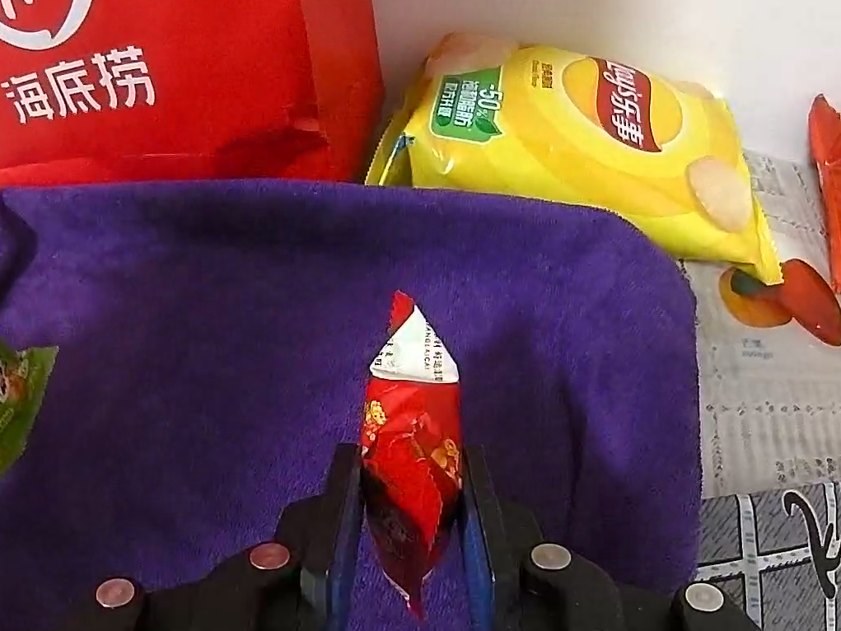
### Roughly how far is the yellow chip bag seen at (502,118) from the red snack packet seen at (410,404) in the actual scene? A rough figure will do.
approx. 13 cm

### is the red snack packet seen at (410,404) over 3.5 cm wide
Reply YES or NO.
NO

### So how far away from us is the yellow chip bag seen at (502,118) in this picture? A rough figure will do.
approx. 19 cm

